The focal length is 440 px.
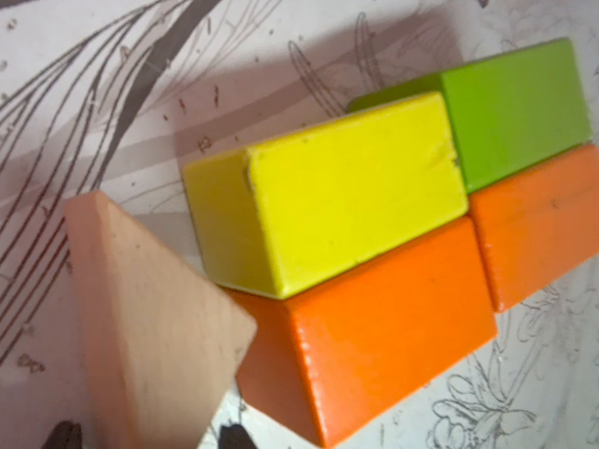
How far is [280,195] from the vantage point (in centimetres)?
9.1

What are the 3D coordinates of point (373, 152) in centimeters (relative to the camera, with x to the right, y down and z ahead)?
(1.5, -1.5, 10.8)

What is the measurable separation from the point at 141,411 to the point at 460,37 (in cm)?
16.5

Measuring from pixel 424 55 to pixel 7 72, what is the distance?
137 mm

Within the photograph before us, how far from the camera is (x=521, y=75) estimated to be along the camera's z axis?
144 millimetres

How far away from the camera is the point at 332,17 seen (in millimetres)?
144

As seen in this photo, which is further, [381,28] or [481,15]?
[481,15]

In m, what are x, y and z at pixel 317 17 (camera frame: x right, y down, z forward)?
(0.004, -0.059, 0.140)

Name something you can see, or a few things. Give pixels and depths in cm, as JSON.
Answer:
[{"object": "tan triangle", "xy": [151, 353], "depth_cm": 7.4}]

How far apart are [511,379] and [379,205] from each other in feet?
0.373

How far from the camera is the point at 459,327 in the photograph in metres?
0.124

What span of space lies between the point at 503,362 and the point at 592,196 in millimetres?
61

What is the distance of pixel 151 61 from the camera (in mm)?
104

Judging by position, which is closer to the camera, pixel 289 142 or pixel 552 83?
pixel 289 142

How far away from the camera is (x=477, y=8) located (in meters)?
0.189

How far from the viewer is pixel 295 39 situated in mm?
134

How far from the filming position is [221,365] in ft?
0.269

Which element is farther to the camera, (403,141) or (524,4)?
(524,4)
